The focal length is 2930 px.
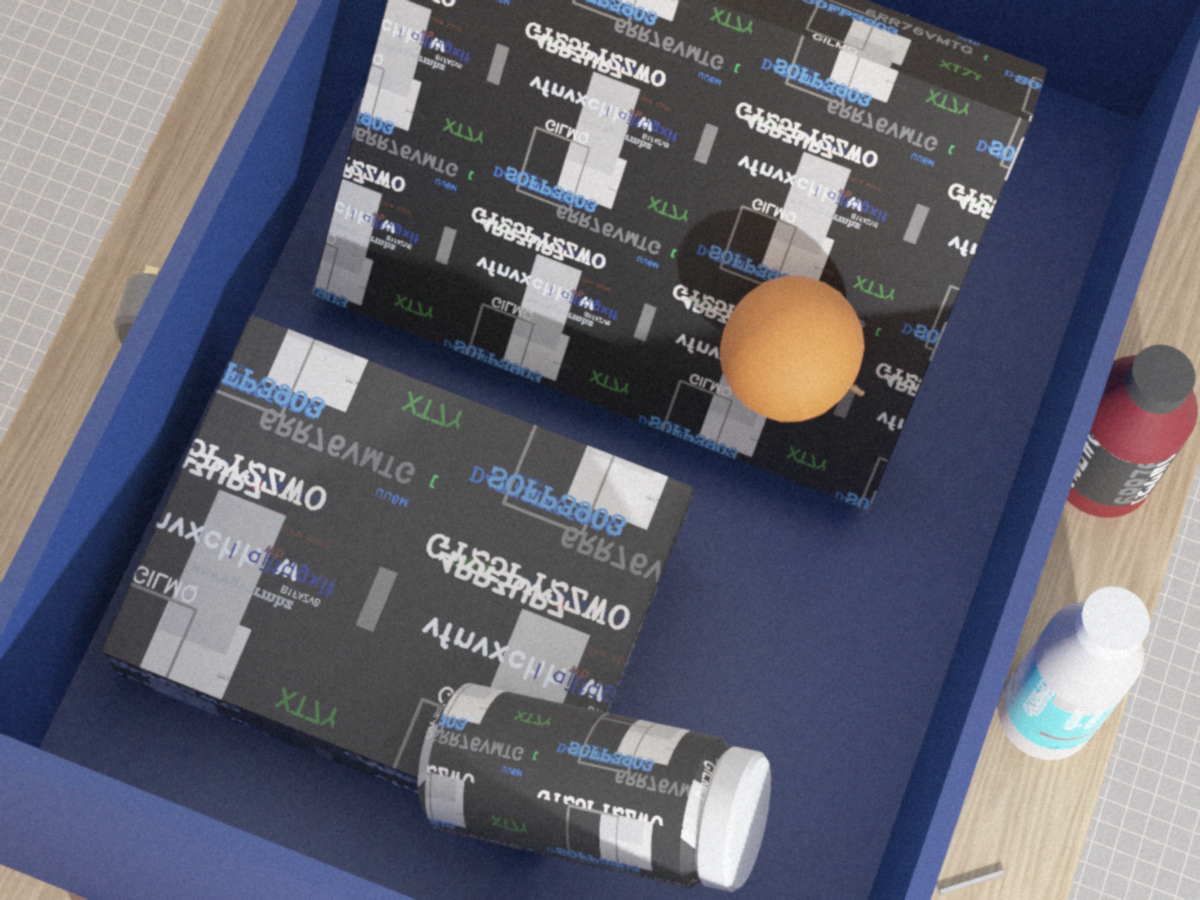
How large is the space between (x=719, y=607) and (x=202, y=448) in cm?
26.2

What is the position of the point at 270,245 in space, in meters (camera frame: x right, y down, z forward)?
(-0.160, -0.100, 1.427)

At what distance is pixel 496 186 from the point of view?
4.476 ft

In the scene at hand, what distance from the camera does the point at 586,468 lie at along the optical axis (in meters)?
1.334

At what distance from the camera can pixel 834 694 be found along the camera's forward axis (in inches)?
54.96

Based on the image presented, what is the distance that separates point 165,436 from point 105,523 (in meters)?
0.070

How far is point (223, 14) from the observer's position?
1.519m

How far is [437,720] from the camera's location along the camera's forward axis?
1244mm

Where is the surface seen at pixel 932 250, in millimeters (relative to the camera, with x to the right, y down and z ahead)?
(150, -90, 1323)

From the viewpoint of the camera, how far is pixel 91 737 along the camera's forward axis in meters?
1.350

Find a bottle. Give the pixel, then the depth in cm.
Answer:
(1135, 431), 137.6 cm

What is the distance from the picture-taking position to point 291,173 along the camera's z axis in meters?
1.410

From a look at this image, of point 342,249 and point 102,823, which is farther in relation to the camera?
point 342,249

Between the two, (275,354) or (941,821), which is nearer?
(941,821)

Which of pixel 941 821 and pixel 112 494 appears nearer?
pixel 941 821

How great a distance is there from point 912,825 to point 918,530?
20.4cm

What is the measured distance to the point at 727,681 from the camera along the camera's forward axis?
1.393 m

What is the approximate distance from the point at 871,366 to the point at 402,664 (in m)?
0.259
